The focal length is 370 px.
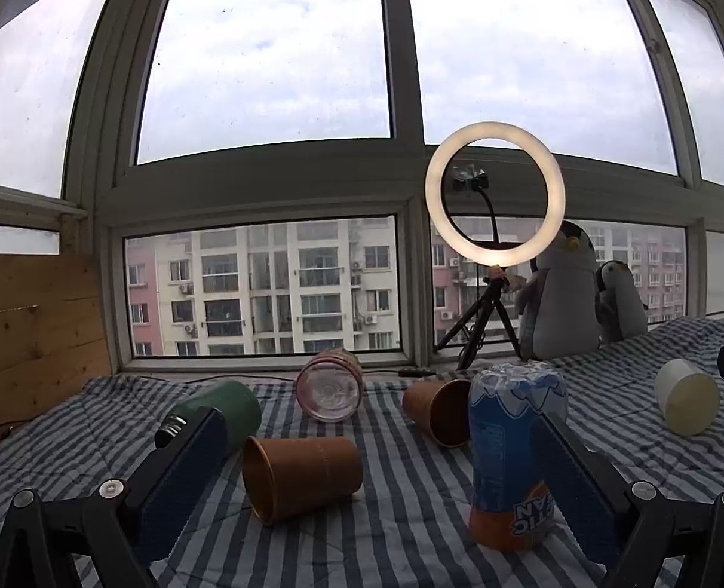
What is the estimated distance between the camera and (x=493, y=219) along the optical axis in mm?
629

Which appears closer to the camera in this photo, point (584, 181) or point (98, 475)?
point (98, 475)

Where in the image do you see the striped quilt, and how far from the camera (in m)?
[377,569], 0.194 m

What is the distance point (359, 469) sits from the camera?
0.282m

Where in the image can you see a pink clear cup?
(329, 383)

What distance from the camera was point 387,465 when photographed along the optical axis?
342 millimetres

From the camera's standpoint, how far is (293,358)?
760mm

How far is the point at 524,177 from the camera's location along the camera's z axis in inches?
27.57

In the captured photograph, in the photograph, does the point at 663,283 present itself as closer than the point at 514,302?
No

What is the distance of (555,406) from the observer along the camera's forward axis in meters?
0.192

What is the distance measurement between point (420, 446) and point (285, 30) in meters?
0.889

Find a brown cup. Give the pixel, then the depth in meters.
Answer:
(305, 476), 0.248 meters

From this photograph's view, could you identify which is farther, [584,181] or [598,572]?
[584,181]

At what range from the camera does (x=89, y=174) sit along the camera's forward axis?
0.653 m

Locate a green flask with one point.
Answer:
(224,410)

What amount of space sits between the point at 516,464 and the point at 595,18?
4.295ft

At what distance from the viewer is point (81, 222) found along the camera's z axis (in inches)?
25.41

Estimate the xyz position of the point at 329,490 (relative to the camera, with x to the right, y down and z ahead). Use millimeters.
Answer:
(-27, 154, 260)

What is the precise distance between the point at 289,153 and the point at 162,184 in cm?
28.9

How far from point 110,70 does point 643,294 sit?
1.557m

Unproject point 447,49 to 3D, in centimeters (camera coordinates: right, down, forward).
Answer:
(20.1, -60.3, 74.3)
